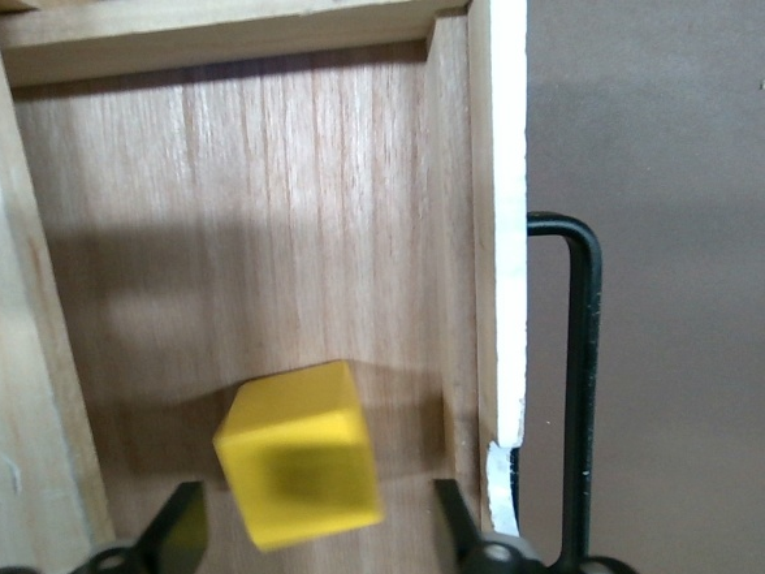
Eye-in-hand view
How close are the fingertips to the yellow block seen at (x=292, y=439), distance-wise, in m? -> It's 0.021 m.
